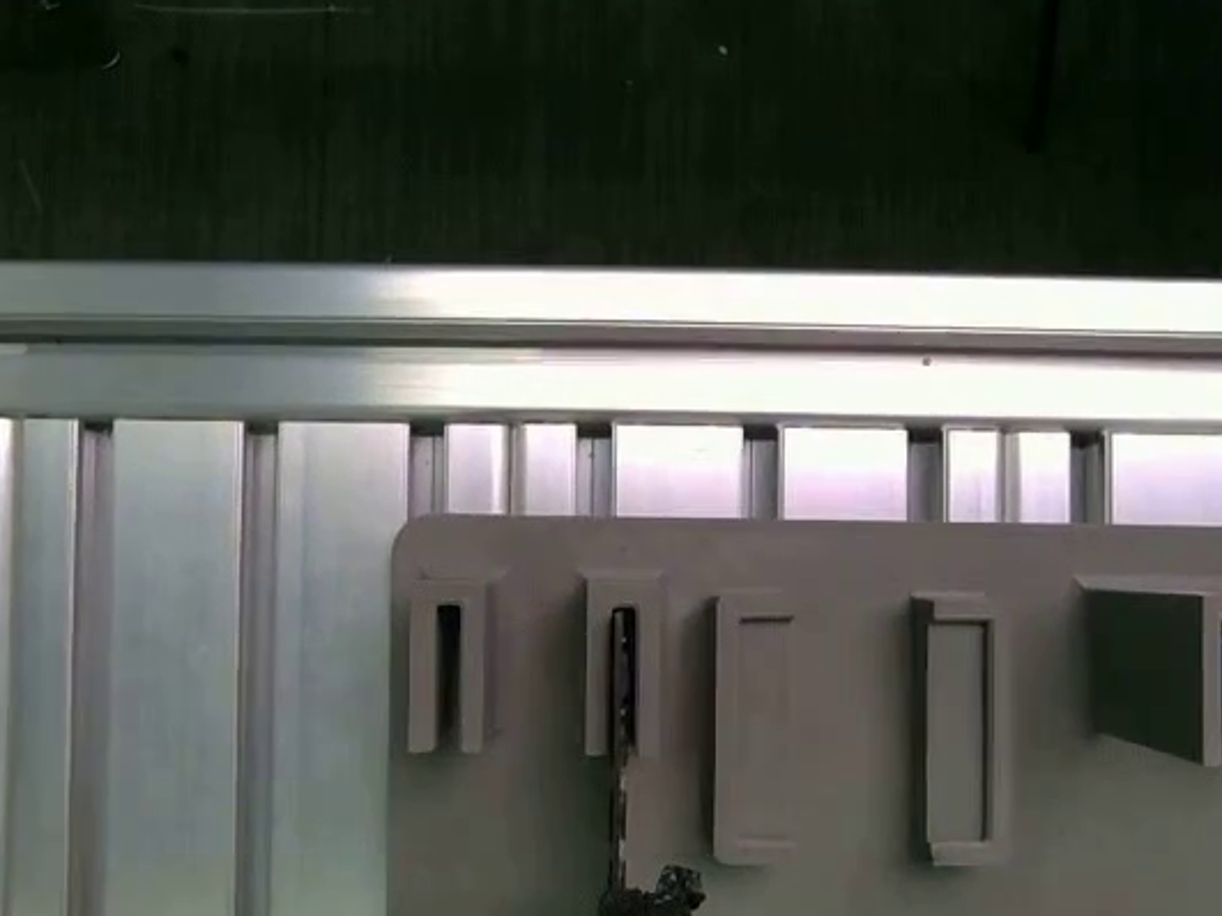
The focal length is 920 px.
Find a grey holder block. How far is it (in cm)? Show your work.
Pixel: (960, 654)
Edges: (960, 594), (965, 865)
Size in the image = √((965 − 960)² + (865 − 594)²) = 271 px
Physical size ≈ 5.9 cm
Distance from the camera = focal length × physical size ÷ size in the image = 920 × 5.9 ÷ 271 = 20.0 cm
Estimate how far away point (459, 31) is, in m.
1.028
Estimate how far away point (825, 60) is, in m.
1.037
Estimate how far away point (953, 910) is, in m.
0.209
